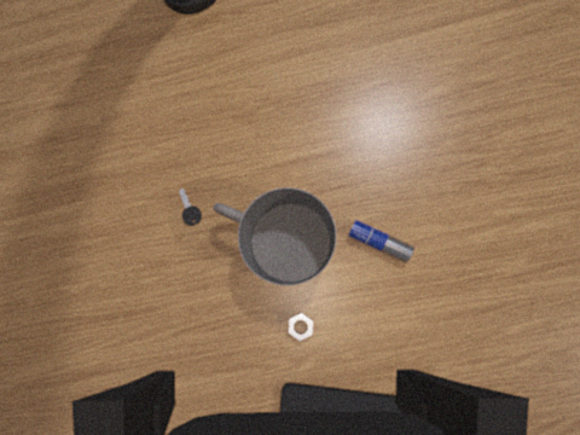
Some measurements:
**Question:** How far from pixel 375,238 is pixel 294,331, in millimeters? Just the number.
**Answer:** 137

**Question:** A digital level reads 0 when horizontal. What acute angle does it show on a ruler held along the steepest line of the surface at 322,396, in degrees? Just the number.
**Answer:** 0

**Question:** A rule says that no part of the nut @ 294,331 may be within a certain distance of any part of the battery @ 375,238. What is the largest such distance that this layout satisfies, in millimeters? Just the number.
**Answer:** 102

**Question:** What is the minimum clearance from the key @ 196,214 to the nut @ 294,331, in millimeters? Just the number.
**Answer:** 158

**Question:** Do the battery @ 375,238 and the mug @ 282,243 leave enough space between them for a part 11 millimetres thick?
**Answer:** yes

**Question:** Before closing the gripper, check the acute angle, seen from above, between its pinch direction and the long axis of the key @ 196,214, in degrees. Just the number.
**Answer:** 68

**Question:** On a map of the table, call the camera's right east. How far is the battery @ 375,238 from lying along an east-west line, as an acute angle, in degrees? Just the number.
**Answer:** 26

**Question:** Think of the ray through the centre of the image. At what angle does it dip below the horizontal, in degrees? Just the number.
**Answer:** 81

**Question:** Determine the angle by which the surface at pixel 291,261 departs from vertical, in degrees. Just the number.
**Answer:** 90

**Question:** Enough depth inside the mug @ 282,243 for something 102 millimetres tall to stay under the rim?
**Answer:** no

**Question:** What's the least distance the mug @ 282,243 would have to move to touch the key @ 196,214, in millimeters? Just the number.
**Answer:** 40

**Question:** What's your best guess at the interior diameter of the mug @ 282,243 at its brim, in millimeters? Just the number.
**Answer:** 96

